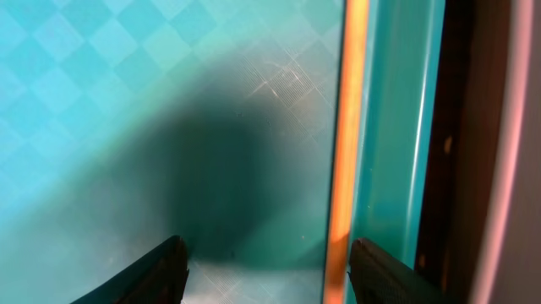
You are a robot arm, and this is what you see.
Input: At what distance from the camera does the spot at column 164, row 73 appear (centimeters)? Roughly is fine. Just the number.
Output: 9
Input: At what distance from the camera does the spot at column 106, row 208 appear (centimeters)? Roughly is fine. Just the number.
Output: 10
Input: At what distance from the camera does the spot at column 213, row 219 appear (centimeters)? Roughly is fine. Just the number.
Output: 10
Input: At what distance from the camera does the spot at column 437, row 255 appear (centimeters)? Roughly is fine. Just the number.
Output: 11
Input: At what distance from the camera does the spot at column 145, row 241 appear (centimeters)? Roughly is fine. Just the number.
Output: 10
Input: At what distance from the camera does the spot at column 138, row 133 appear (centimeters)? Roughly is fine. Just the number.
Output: 10
